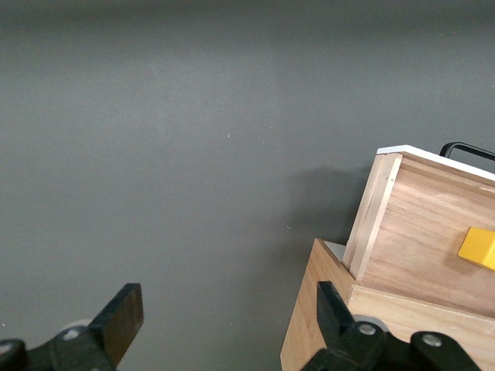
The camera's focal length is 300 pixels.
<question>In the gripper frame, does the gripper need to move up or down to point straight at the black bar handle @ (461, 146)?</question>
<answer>Up.</answer>
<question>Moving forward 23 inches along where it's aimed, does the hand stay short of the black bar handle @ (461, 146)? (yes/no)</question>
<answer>No.</answer>
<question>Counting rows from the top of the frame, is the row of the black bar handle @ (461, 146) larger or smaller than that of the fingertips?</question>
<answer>Smaller.</answer>
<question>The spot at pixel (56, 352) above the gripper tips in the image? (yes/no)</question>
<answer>No.</answer>
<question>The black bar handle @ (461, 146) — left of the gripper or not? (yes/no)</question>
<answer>No.</answer>
